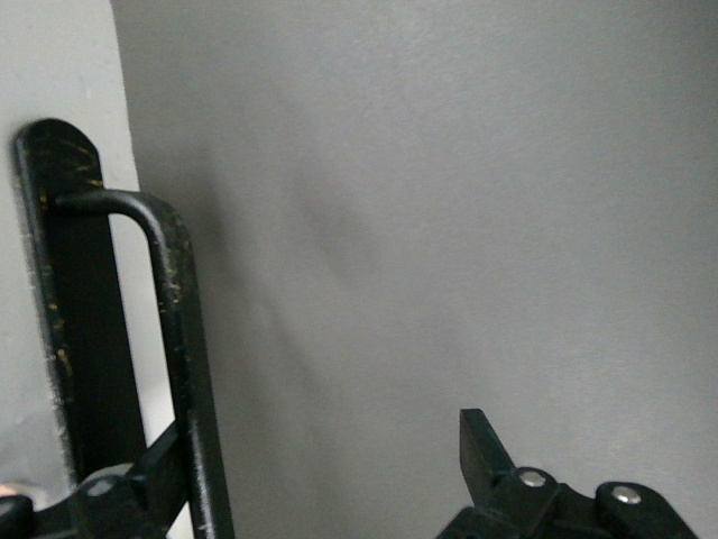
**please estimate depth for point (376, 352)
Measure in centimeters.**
28.1cm from the camera.

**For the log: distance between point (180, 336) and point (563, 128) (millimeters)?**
Around 238mm.

